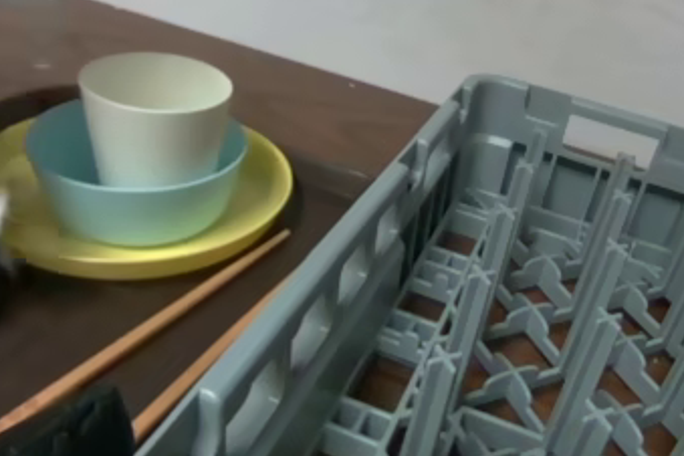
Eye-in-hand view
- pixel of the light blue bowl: (140, 216)
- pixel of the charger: can't see any charger
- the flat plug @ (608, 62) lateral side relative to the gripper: not in frame
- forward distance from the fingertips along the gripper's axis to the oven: not in the image
